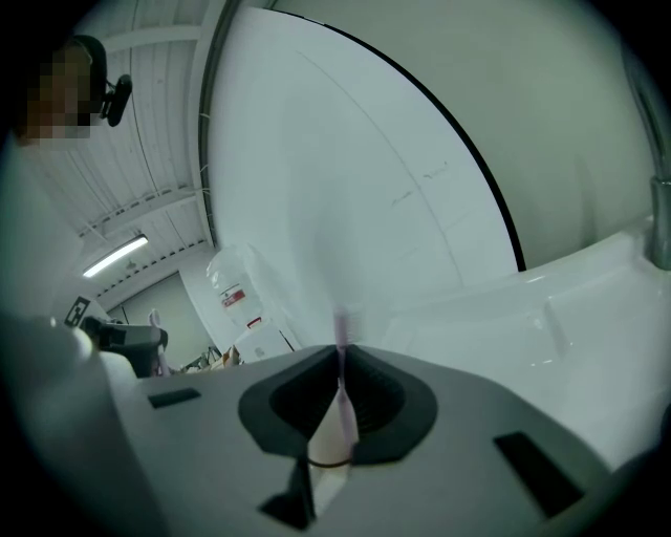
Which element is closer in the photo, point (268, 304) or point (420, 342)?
point (420, 342)

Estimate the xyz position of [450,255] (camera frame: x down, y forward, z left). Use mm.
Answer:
(-16, 235, -186)

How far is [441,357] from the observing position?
19.4cm

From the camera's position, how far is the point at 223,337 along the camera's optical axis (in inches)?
101.98

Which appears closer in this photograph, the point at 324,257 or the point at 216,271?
the point at 324,257

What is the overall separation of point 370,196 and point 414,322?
0.861 feet

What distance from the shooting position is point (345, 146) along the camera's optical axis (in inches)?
11.06

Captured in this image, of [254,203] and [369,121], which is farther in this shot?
[254,203]

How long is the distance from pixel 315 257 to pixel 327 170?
0.271 m

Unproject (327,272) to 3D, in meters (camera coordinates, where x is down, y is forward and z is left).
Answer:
(0.023, 0.501, 0.039)

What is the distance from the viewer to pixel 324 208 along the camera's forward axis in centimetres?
39.5

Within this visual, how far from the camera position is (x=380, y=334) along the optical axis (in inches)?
17.40

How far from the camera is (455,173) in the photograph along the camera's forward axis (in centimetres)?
18.2

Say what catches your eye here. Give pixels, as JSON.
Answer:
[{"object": "pale toothbrush", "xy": [343, 327]}]

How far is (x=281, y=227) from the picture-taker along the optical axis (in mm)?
595

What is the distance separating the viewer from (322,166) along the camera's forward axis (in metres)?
0.341

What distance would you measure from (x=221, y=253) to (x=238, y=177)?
1.694ft

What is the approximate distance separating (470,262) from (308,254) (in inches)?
17.78
